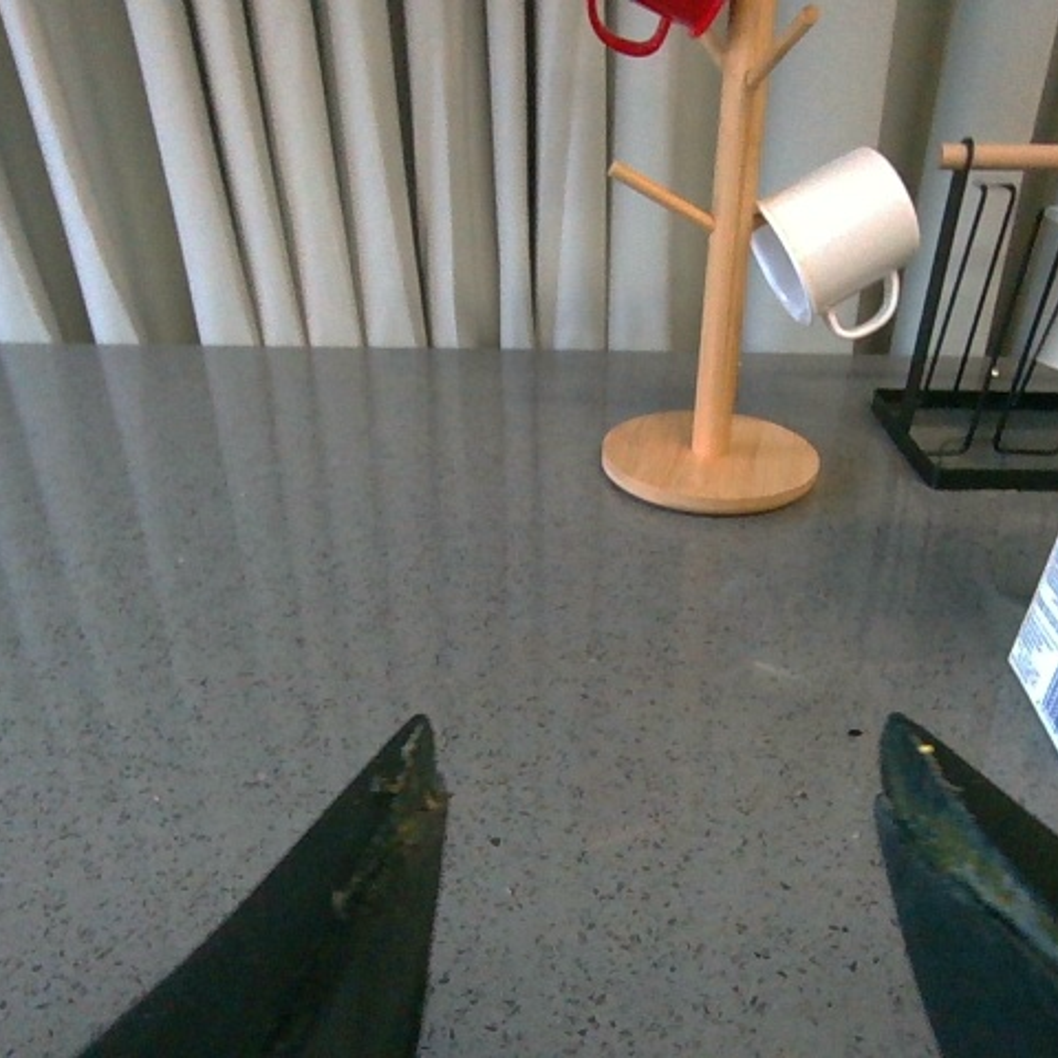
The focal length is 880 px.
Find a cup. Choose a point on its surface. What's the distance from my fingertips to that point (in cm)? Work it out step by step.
Where the fingertips would meet: pixel (640, 727), depth ~ 10.2 cm
Cup: pixel (838, 232), depth ~ 43.5 cm
Ahead = object depth - fingertip depth = 43.5 - 10.2 = 33.3 cm
Right of the fingertips ~ 12.8 cm
Down from the fingertips ~ -17.5 cm
Straight-line distance = sqrt(ahead**2 + right**2 + down**2) = sqrt(33.3**2 + 12.8**2 + (-17.5)**2) = 39.7 cm
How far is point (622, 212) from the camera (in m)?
0.671
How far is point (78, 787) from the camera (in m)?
0.296
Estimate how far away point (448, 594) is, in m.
0.405
